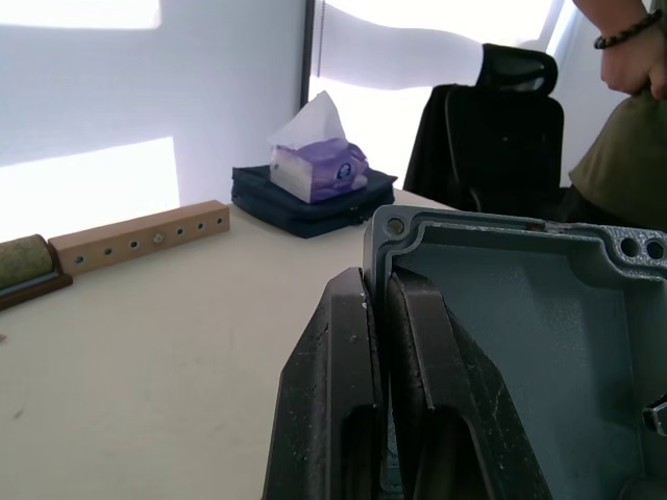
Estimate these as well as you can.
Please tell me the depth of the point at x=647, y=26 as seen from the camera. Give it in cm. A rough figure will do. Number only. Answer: 56
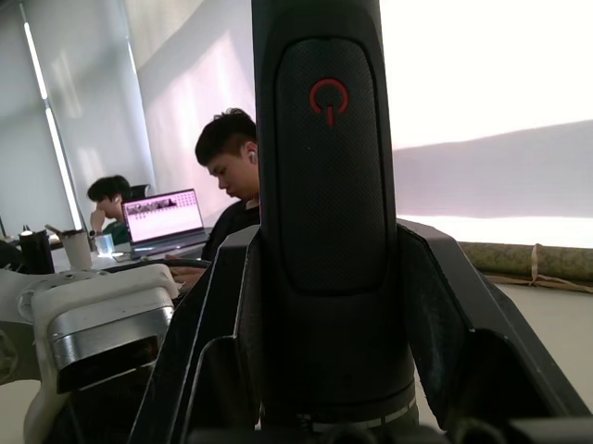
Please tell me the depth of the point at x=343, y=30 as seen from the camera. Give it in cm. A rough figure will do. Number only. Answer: 8
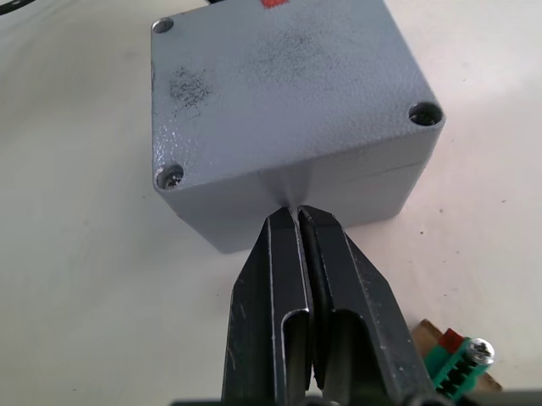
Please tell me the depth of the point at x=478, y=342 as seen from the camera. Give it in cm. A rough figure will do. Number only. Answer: 11
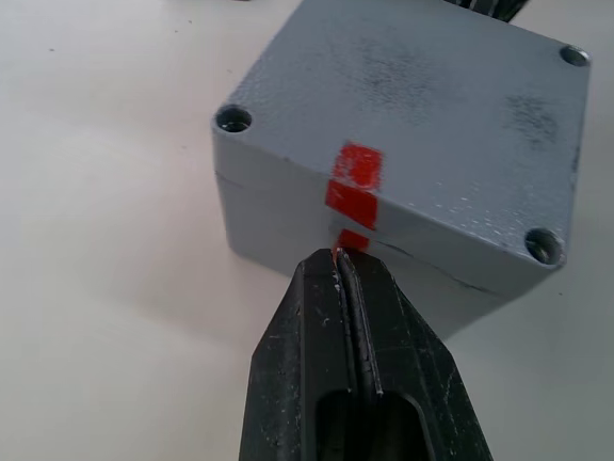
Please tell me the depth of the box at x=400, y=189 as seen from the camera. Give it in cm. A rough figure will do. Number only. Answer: 8
